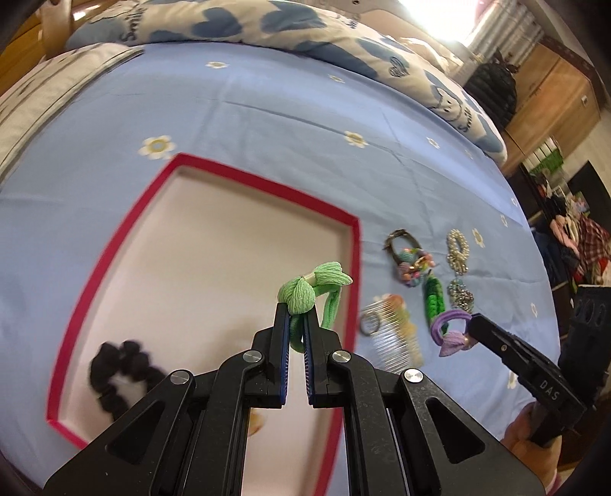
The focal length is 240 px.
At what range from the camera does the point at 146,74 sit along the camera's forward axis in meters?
0.30

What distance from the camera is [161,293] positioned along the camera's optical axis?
0.553 ft

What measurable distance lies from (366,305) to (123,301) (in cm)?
22.7

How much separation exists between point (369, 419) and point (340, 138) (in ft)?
1.29

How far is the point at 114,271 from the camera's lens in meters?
0.16

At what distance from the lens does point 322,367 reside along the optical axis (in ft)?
0.24

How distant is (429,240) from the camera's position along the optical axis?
0.32 meters

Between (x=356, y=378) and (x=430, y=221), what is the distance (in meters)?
0.35

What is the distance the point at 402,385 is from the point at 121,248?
0.22 meters

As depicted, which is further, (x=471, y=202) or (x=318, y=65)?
(x=318, y=65)

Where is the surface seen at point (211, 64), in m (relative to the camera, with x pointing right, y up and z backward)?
(-0.184, 0.414, -0.375)

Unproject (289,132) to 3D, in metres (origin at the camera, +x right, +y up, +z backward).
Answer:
(-0.008, 0.179, -0.323)

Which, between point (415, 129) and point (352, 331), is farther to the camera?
point (415, 129)

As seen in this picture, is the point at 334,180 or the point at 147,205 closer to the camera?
the point at 147,205

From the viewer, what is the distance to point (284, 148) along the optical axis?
0.988ft

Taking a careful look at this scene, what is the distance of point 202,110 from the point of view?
29.0 cm

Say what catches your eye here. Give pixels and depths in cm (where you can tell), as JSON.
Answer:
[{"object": "quilt", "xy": [447, 99], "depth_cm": 63.3}, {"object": "clear comb", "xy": [393, 343]}, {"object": "black scrunchie", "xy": [115, 376], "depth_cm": 11.6}, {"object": "blue sheet", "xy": [267, 115], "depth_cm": 32.9}, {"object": "red-rimmed tray", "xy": [357, 244], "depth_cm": 23.3}, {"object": "green tie", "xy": [313, 296]}]

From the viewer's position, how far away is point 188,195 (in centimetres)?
22.2
